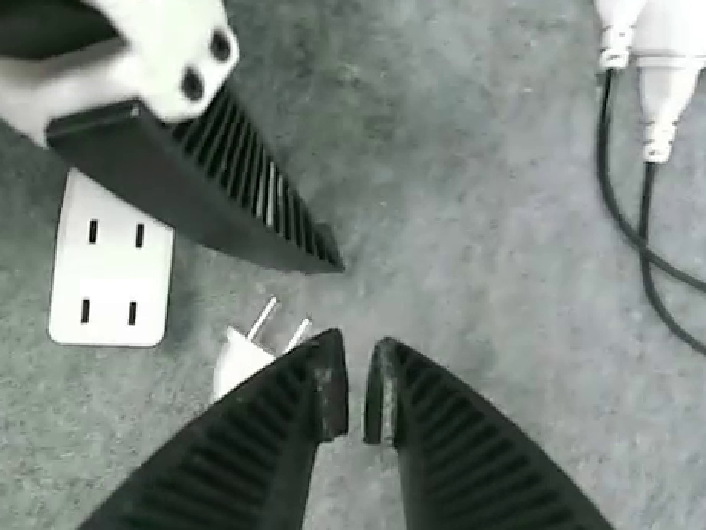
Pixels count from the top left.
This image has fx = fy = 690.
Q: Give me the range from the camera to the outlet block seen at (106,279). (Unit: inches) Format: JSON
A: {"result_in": 8.0}
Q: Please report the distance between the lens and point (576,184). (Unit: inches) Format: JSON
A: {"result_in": 10.6}
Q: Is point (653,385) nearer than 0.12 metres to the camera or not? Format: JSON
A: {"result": false}
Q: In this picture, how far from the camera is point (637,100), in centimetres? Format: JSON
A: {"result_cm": 27.2}
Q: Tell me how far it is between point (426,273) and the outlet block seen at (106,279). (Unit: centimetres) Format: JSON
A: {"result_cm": 11.0}
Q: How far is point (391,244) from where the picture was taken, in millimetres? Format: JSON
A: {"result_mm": 249}
